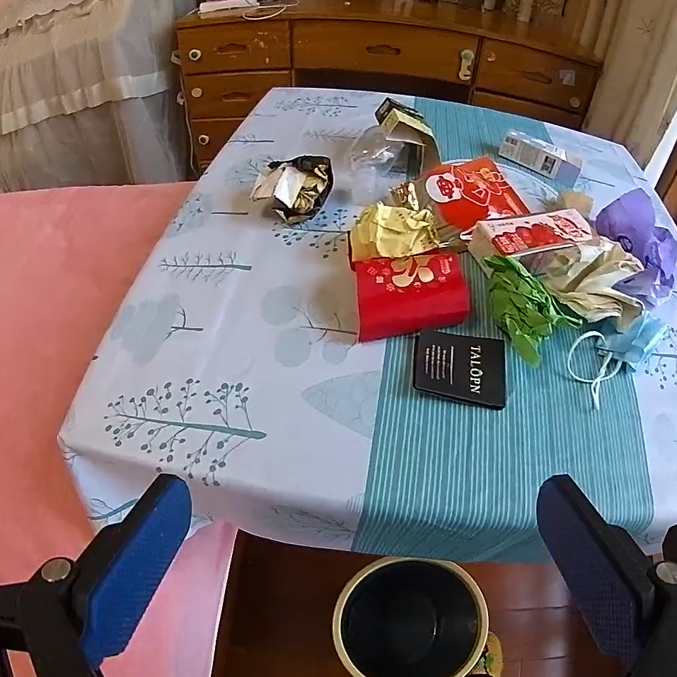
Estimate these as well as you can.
Find the true width of the black TALOPN packet. Use cm. -> Roughly 7.4 centimeters
From the camera, how far is the red box in cm? -> Roughly 33.9 centimeters
From where this photo was taken, how far away is the purple bag in cm? -> Roughly 39.7 centimeters
need distance the blue face mask at pixel x=629, y=341 to the table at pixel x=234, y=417
Use cm. -> Roughly 34.2 centimeters
